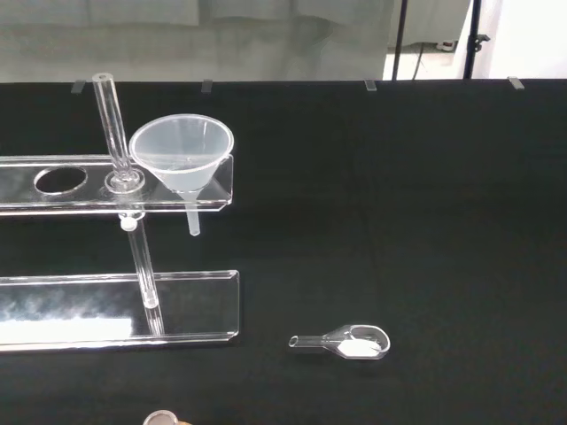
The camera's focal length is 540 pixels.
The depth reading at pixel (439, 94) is 101.7 centimetres.
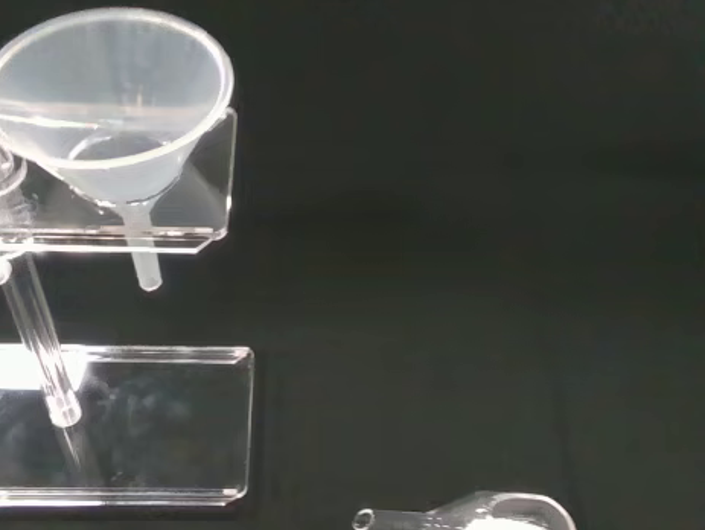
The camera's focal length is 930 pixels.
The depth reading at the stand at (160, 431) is 49.2 centimetres.
